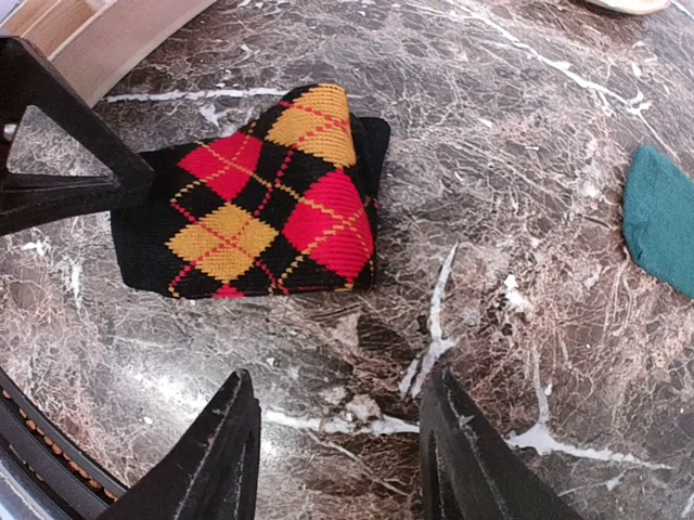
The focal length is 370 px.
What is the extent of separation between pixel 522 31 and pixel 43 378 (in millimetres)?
377

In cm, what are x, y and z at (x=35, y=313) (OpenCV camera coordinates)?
(-18.2, 3.2, 17.3)

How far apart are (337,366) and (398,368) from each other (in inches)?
1.04

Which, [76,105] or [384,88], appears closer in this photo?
[76,105]

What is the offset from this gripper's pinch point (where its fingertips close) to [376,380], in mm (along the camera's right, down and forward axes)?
(16, 22, 73)

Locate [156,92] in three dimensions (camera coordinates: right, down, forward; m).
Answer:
(-0.117, -0.110, 0.206)

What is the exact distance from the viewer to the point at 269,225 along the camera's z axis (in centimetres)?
14.3

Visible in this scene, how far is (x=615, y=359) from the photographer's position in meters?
0.146

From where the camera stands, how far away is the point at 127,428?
154 millimetres

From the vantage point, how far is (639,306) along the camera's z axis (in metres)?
0.151

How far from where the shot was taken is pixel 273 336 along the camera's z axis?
0.162m

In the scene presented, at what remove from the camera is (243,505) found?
0.067 m

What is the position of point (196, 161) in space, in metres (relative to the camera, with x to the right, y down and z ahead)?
(-0.065, -0.046, 0.162)

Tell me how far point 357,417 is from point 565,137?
188mm

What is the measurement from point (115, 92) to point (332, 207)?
0.204 metres

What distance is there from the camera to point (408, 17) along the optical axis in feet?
0.683

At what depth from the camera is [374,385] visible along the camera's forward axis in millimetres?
154

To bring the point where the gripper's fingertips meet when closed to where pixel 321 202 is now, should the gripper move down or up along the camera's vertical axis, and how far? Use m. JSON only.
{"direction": "up", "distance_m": 0.049}

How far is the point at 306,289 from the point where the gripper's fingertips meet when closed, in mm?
51

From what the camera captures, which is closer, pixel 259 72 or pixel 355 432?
pixel 355 432

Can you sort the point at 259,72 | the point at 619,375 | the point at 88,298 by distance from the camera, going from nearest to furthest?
the point at 619,375 → the point at 88,298 → the point at 259,72

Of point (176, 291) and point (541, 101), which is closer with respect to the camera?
point (176, 291)

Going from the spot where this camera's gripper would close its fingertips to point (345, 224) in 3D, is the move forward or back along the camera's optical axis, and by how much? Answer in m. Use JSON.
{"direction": "forward", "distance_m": 0.043}

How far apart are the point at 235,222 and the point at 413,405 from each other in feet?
0.361

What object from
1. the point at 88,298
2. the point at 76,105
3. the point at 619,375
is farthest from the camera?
the point at 88,298

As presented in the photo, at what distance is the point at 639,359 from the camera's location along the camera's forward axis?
0.473ft

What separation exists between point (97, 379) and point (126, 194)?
0.344 ft
